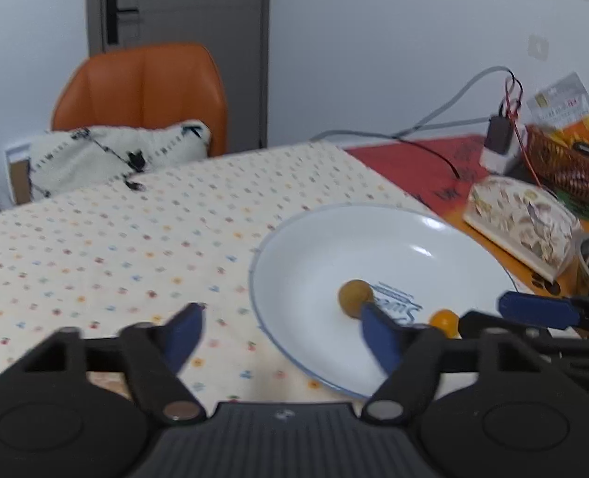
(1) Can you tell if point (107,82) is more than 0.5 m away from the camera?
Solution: Yes.
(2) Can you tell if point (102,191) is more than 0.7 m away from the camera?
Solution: No.
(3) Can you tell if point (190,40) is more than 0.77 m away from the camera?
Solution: Yes.
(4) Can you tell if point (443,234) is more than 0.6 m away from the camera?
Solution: No.
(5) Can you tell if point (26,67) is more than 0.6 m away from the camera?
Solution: Yes.
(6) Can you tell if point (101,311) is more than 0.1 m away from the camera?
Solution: Yes.
